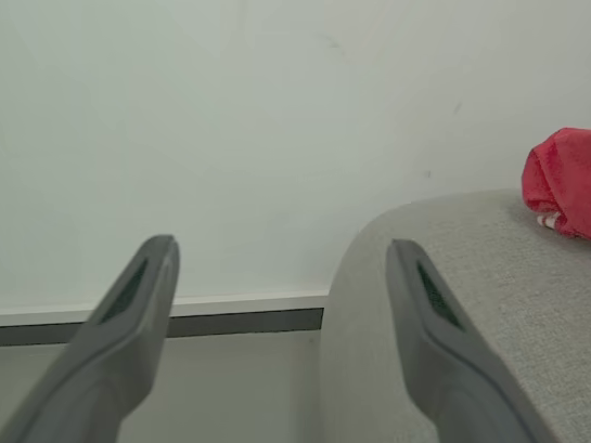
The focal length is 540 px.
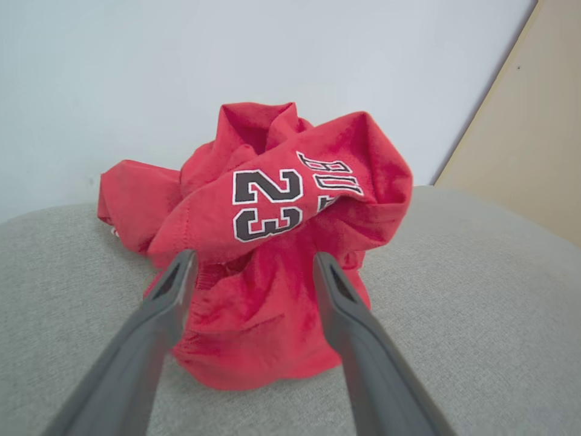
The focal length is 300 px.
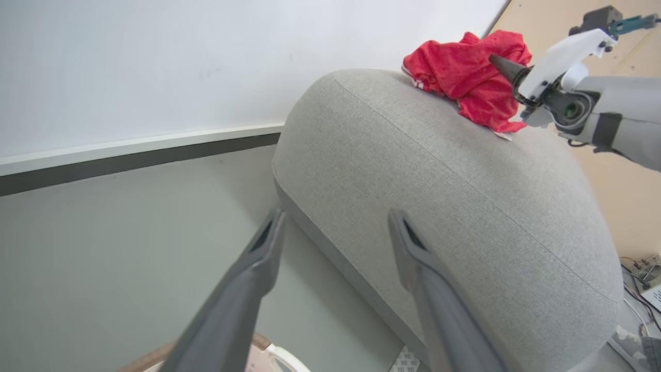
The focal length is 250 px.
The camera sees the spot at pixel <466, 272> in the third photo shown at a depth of 30.8 cm.
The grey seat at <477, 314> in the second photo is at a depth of 29.1 cm.
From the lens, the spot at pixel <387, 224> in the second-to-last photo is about 13.8 cm away.
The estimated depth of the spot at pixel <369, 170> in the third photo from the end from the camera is 70.7 cm.
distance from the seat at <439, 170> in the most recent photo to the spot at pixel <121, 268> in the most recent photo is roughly 49.1 cm
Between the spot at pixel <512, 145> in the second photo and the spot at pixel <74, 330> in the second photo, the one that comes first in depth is the spot at pixel <74, 330> in the second photo.
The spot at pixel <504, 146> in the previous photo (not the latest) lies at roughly 102.2 cm from the camera.
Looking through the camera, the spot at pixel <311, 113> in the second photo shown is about 71.5 cm away.
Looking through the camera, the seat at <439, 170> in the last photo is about 32.3 cm away.
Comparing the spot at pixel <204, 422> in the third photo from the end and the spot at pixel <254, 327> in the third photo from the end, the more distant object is the spot at pixel <254, 327> in the third photo from the end.
